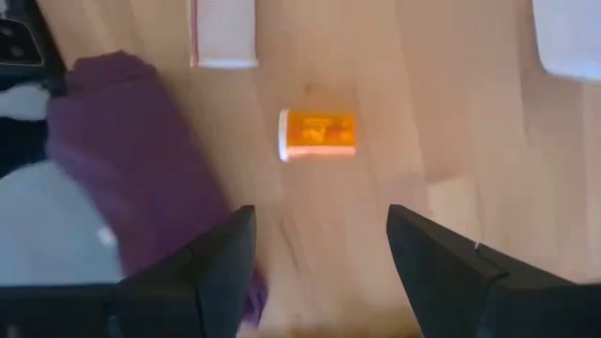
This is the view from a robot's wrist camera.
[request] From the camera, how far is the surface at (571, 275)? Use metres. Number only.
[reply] 0.294
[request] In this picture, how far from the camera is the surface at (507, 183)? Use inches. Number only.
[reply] 11.0
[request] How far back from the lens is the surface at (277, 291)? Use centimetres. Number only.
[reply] 34.0
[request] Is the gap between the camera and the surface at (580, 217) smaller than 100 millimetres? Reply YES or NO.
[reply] NO
